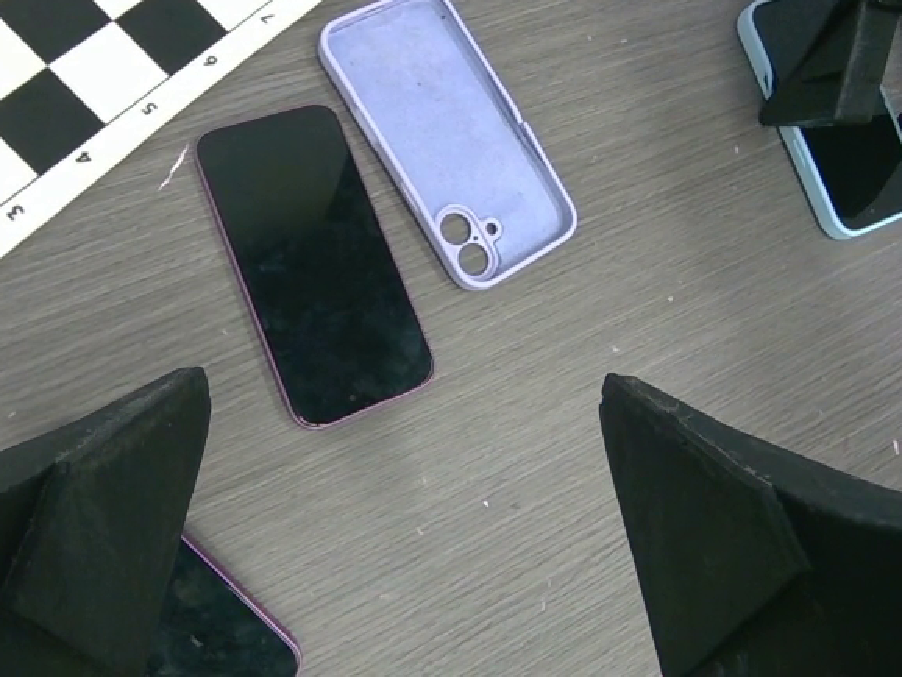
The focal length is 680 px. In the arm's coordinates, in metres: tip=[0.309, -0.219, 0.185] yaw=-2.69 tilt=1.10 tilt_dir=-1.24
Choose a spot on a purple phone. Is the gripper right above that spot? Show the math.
Purple phone: pixel (219, 638)
Spot straight below the gripper: (321, 419)
Error right in the image: about -0.039 m
Error up in the image: about -0.091 m
Image right, in the arm's axes = (cos(yaw), sin(yaw)) = (cos(-2.69), sin(-2.69)) = (-0.900, -0.436)
Image up, in the arm's axes = (-sin(yaw), cos(yaw)) = (0.436, -0.900)
Move = error right * image right + error up * image up = -0.039 * (-0.900, -0.436) + (-0.091) * (0.436, -0.900) = (-0.005, 0.099) m
Goal = tip + move = (0.309, -0.219) + (-0.005, 0.099) = (0.304, -0.120) m
Length of the move = sqrt((-0.005)^2 + 0.099^2) = 0.099 m
Lined up (within 0.02 m)? 0.099 >= 0.02, so no
